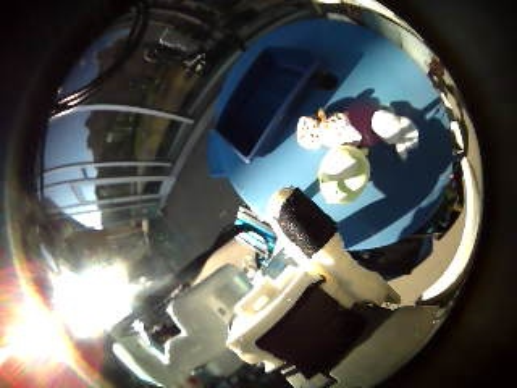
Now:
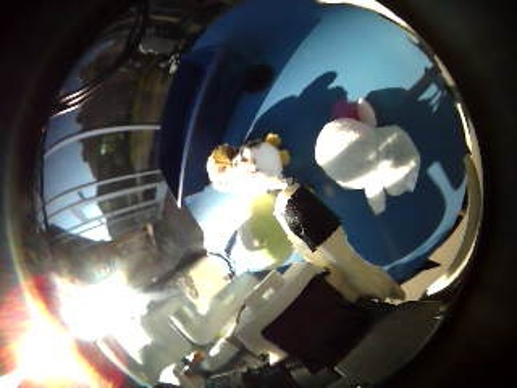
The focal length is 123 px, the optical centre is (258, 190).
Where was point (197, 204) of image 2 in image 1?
[248, 174]
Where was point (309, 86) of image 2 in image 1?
[359, 94]
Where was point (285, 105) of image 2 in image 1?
[346, 101]
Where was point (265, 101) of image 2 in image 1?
[333, 96]
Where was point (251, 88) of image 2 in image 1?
[322, 86]
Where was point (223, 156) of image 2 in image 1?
[323, 114]
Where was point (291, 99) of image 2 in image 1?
[350, 98]
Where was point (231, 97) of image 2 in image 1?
[311, 88]
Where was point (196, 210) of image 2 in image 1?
[242, 182]
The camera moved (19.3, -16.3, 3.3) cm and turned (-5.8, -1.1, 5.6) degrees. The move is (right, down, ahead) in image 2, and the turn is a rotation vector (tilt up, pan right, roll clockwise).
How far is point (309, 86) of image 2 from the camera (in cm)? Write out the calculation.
In image 1: (359, 94)
Lens distortion: too large to triangulate
Estimated depth ≈ 15.8 cm
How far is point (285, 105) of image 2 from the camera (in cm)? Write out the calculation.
In image 1: (346, 101)
Lens distortion: too large to triangulate
Estimated depth ≈ 19.2 cm
